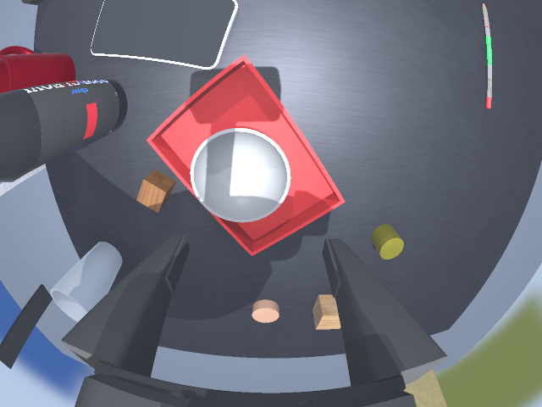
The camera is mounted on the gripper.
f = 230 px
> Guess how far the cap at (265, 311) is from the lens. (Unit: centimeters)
Approx. 31.2cm.
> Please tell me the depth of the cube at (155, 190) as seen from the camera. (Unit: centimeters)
Approx. 20.6cm.
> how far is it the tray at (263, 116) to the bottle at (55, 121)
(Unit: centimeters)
Approx. 17.4cm.
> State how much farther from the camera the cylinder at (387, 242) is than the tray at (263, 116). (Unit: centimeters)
Approx. 3.8cm.
